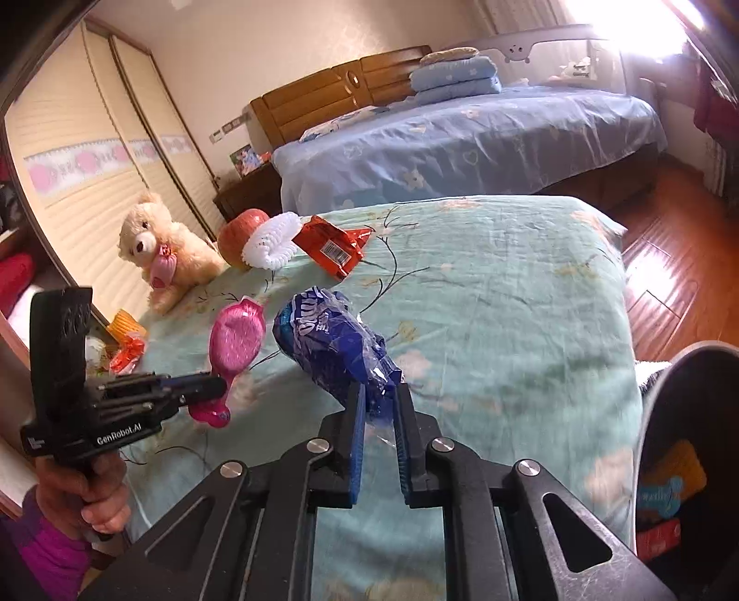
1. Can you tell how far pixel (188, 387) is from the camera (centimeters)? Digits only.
16.9
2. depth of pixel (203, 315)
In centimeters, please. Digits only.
35.3
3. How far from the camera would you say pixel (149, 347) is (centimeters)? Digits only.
36.1
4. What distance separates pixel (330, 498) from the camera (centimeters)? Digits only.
6.3
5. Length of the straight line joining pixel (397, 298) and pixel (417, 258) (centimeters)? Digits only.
5.1
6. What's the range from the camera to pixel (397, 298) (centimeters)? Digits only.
22.6
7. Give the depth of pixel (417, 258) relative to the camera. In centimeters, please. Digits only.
25.3
